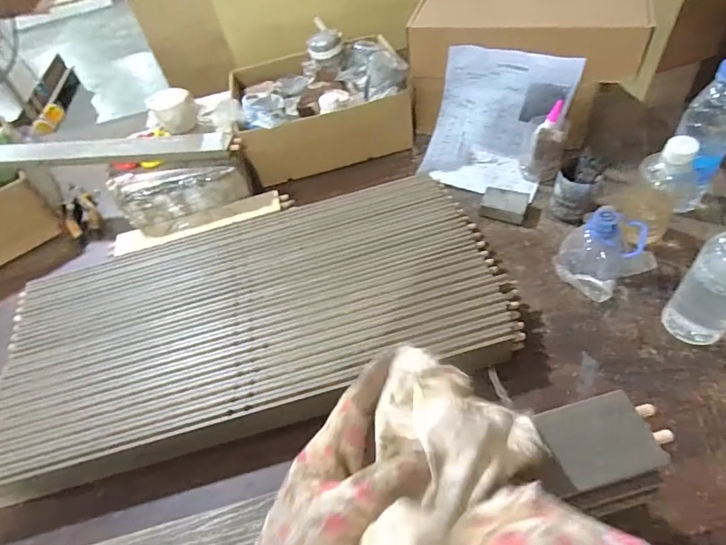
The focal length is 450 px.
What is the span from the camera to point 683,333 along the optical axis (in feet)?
1.756

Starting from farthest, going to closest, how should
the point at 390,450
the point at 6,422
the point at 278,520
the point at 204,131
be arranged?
the point at 204,131 > the point at 6,422 > the point at 390,450 > the point at 278,520

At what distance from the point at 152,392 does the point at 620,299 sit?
1.951 feet

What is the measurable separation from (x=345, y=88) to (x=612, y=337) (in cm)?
65.4

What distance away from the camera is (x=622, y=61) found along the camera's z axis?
0.663 meters

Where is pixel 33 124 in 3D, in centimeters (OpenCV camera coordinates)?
(-125.2, -56.2, 170.8)

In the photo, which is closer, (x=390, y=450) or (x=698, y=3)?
(x=390, y=450)

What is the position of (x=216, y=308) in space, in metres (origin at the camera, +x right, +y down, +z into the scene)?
(-0.196, 0.049, 0.605)

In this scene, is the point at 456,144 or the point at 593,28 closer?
the point at 593,28

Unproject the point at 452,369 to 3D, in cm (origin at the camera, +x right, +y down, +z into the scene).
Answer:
(5.2, 5.7, 26.3)

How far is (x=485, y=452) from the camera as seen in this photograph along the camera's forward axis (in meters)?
0.230

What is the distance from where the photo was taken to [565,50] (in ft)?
2.271

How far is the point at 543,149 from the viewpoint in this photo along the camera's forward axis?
70.8cm

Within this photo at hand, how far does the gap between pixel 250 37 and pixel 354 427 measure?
3.710 ft

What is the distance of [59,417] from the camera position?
0.512 metres

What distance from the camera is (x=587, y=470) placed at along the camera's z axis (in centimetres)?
30.6

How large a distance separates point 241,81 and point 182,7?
453 mm

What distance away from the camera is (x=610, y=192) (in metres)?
0.701

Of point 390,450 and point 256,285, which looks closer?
point 390,450

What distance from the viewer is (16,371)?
578 mm

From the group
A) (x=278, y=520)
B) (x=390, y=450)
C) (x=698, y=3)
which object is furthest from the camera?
(x=698, y=3)

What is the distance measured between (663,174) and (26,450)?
79.2 cm

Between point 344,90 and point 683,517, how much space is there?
81.7cm
